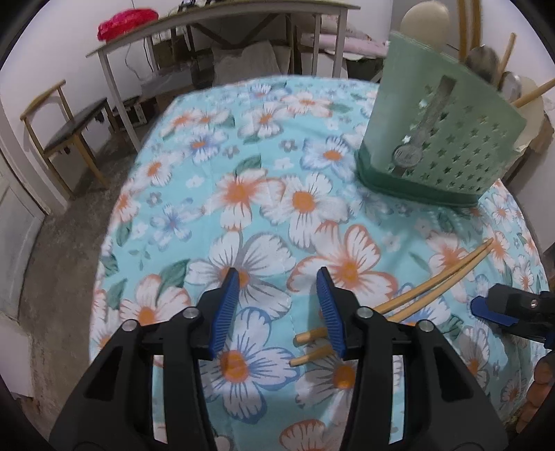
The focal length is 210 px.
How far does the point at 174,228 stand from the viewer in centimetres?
16.2

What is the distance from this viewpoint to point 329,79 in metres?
0.31

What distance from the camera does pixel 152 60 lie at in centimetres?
103.4

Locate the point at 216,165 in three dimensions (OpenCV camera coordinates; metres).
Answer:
(-0.062, -0.056, 0.203)

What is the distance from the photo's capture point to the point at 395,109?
0.13 metres

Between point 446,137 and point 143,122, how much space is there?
5.908 ft

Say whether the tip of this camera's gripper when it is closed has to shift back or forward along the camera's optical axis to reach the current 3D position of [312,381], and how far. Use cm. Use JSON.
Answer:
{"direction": "back", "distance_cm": 3.1}

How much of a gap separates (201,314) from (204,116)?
281mm

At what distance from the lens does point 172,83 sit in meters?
0.86

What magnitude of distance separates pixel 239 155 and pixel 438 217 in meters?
0.21

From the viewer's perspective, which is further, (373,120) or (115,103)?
(115,103)

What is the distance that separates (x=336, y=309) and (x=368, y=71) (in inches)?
85.44

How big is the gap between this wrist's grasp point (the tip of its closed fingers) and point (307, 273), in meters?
0.02

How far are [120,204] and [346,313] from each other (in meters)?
0.24

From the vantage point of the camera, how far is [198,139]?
235 mm

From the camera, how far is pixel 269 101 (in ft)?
0.86

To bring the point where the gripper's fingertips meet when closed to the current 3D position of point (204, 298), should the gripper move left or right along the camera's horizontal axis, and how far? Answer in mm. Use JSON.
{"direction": "left", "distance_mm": 33}

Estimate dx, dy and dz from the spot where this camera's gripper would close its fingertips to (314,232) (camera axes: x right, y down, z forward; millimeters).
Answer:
(26, -26, 20)

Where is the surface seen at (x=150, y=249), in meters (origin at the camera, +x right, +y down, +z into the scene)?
(-0.105, 0.023, 0.151)

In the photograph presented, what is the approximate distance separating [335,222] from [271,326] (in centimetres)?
8.7

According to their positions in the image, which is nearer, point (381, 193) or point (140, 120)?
point (381, 193)

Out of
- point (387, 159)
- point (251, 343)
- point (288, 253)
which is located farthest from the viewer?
point (387, 159)

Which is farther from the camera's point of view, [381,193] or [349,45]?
[349,45]

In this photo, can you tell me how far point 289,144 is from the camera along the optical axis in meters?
0.21

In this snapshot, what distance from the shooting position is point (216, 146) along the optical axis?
22.1 cm

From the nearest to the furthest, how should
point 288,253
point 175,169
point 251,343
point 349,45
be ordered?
1. point 251,343
2. point 288,253
3. point 175,169
4. point 349,45

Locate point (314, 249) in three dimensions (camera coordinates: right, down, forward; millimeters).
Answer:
(25, 20, 145)
